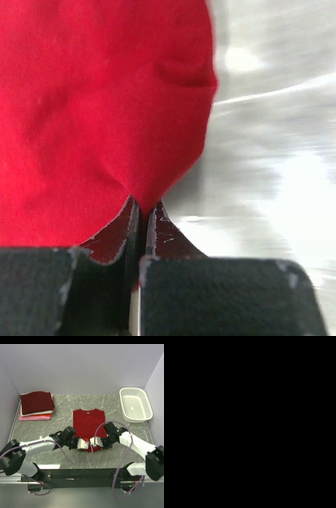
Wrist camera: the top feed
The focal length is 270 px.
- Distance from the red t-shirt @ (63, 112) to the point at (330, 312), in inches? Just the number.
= 9.3
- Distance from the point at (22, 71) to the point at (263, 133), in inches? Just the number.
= 7.4
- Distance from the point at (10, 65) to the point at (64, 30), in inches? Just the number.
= 2.2
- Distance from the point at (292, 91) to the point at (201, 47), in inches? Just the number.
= 2.5
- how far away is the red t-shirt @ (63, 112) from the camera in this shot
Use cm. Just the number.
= 20.9
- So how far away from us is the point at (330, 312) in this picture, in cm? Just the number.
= 18.4
